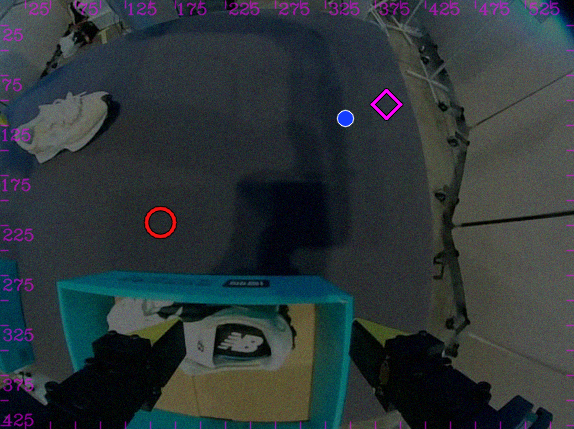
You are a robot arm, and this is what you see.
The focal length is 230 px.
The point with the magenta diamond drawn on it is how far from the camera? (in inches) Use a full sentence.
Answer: Seen from the camera, the point with the magenta diamond drawn on it lies at a depth of 16.4 inches.
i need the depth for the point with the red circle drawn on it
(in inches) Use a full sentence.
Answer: The point with the red circle drawn on it sits 13.5 inches from the camera.
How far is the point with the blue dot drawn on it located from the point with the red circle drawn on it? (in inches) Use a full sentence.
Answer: The straight-line distance between the point with the blue dot drawn on it and the point with the red circle drawn on it is 14.8 inches.
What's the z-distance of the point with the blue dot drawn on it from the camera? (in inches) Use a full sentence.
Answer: The point with the blue dot drawn on it appears at a camera distance of 15.7 inches.
